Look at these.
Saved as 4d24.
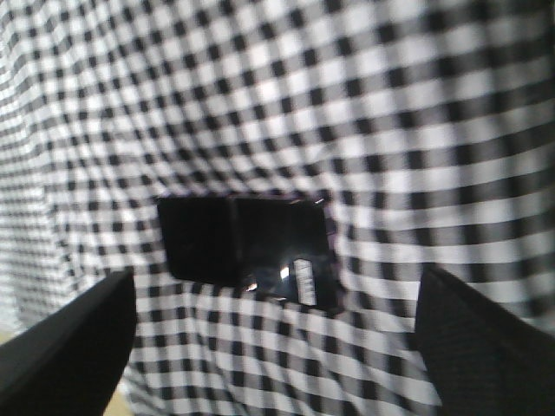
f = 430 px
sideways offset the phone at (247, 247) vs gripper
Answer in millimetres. 21 millimeters left
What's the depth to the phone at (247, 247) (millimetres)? 308 millimeters
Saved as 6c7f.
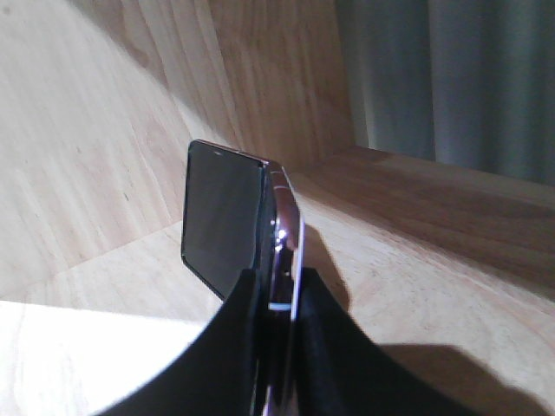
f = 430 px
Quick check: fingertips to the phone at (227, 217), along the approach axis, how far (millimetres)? 86 millimeters
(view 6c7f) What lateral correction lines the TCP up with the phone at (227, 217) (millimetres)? 24 millimeters left
